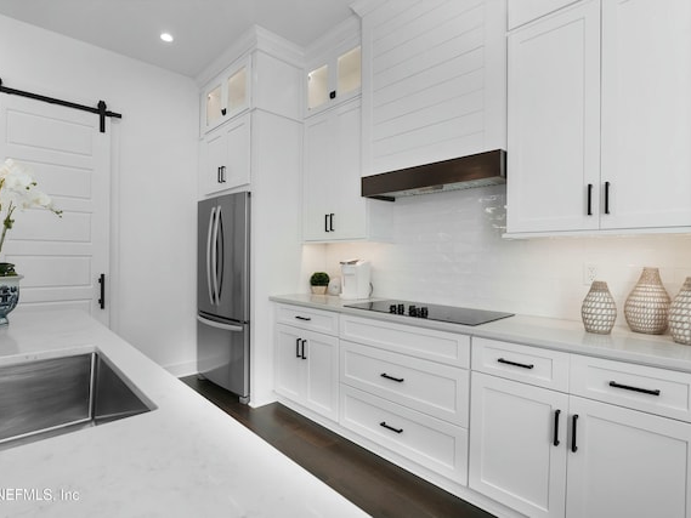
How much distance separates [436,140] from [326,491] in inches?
83.6

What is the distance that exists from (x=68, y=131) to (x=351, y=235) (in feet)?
8.06

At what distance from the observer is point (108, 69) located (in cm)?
323

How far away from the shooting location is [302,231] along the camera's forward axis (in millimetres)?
3309

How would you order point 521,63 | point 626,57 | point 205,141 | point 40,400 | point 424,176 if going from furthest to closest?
1. point 205,141
2. point 424,176
3. point 521,63
4. point 626,57
5. point 40,400

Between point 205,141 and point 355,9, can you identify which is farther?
point 205,141

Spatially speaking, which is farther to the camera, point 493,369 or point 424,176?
point 424,176

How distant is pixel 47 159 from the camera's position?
2907 mm

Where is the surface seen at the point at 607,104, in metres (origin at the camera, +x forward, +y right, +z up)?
(1.67, 1.14, 0.67)

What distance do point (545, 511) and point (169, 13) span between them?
3.75 metres

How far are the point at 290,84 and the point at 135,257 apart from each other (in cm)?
207

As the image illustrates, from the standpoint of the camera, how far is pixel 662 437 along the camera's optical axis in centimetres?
138

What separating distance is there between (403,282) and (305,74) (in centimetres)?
199

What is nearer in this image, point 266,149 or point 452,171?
point 452,171

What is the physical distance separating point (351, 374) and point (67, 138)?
2925 mm

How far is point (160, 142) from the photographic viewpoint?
3532 mm

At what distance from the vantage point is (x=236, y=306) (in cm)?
309

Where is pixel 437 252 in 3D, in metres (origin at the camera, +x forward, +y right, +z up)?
(2.67, 0.65, 0.04)

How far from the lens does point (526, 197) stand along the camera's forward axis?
1935 millimetres

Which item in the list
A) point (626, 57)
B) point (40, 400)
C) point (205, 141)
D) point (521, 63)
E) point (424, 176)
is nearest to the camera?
point (40, 400)

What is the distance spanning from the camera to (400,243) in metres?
2.91

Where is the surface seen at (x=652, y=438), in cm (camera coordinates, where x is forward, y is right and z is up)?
(139, 111, -65)

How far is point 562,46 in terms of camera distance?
179cm
